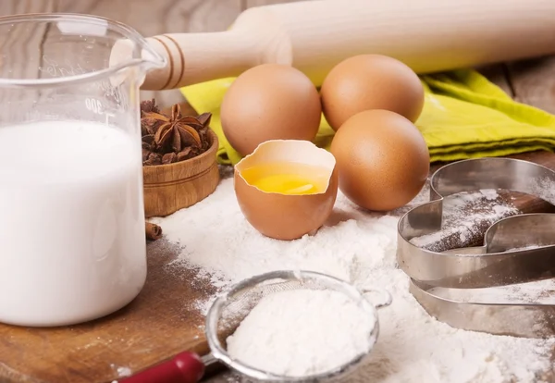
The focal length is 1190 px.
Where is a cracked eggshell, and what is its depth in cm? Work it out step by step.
Location: (286, 205)
Endpoints: (266, 236), (308, 142)
Apparent size = sqrt((308 - 266)^2 + (236 - 142)^2) = 103 px
True size: about 4.5 cm
Distance from the camera = focal length * true size / apparent size = 1190 * 4.5 / 103 = 52.0 cm
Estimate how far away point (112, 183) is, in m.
0.451
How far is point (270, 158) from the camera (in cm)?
54.6
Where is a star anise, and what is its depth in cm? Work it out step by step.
Location: (172, 135)
Endpoints: (142, 134), (207, 136)
Apparent size = sqrt((207 - 142)^2 + (136 - 134)^2) = 65 px
True size: about 3.1 cm
Distance from the camera = focal length * true size / apparent size = 1190 * 3.1 / 65 = 56.8 cm
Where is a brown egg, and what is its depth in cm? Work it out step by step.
Location: (370, 89)
Endpoints: (320, 92), (422, 86)
Apparent size = sqrt((422 - 320)^2 + (92 - 86)^2) = 102 px
True size: about 5.1 cm
Distance from the camera = focal length * true size / apparent size = 1190 * 5.1 / 102 = 59.5 cm
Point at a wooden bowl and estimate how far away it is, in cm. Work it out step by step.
Location: (180, 181)
Endpoints: (144, 205), (215, 158)
Apparent size = sqrt((215 - 144)^2 + (205 - 158)^2) = 85 px
True size: about 4.0 cm
Distance from the camera = focal length * true size / apparent size = 1190 * 4.0 / 85 = 56.0 cm
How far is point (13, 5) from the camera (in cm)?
71.3
